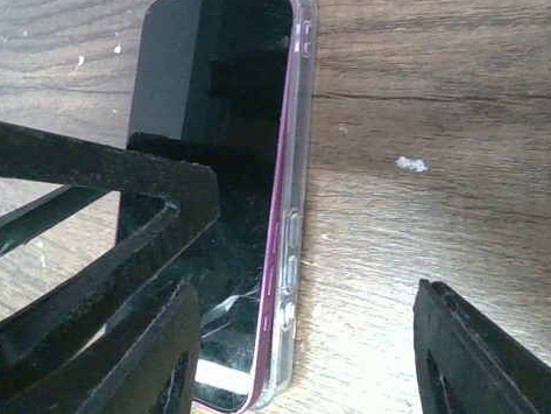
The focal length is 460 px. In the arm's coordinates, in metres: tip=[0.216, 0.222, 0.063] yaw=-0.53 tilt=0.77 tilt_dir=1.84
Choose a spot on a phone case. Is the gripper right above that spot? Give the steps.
Phone case: at (274, 343)
Going straight down, the gripper lands at: (403, 269)
Error right in the picture ≈ -0.043 m
Error up in the picture ≈ -0.028 m
Picture right, in the arm's axes = (cos(yaw), sin(yaw)) = (cos(-0.53), sin(-0.53)) = (0.863, -0.506)
Picture up, in the arm's axes = (-sin(yaw), cos(yaw)) = (0.506, 0.863)
Move = error right × picture right + error up × picture up = -0.043 × (0.863, -0.506) + (-0.028) × (0.506, 0.863) = (-0.051, -0.002) m
Goal = tip + move = (0.216, 0.222) + (-0.051, -0.002) = (0.165, 0.220) m
Distance to move = √((-0.051)² + (-0.002)²) = 0.051 m
Lined up (within 0.02 m)? 0.051 ≥ 0.02, so no
